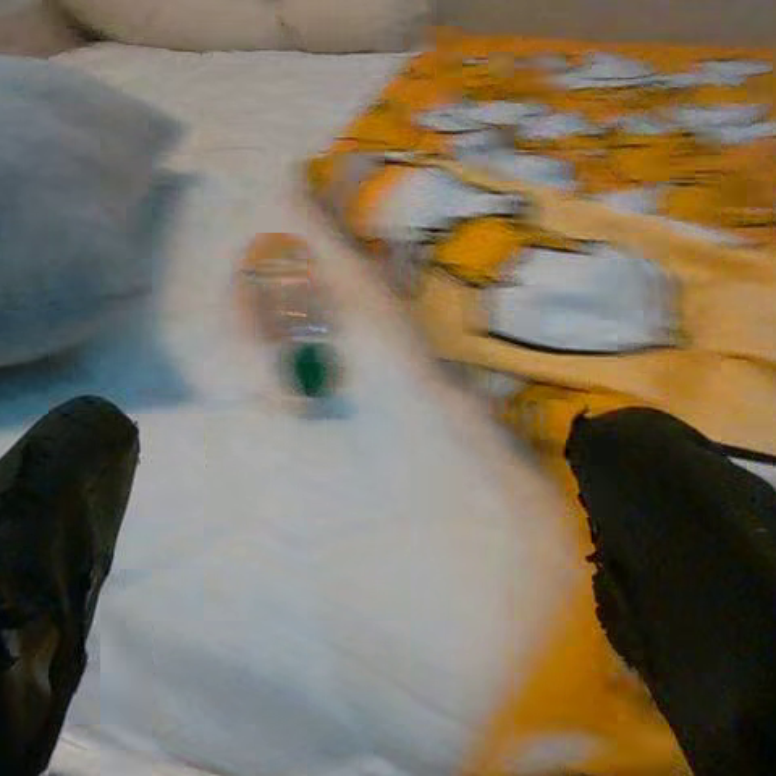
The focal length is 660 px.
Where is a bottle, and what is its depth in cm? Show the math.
Location: (283, 295)
Opposite edges: (259, 328), (329, 302)
Span in pixels = √((329 - 259)² + (328 - 302)²) = 75 px
Physical span ≈ 5.0 cm
Distance from the camera = focal length · physical span / span in pixels = 660 · 5.0 / 75 = 44.0 cm
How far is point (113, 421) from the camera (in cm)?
9.8
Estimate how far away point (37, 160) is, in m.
0.375
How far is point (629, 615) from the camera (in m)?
0.085
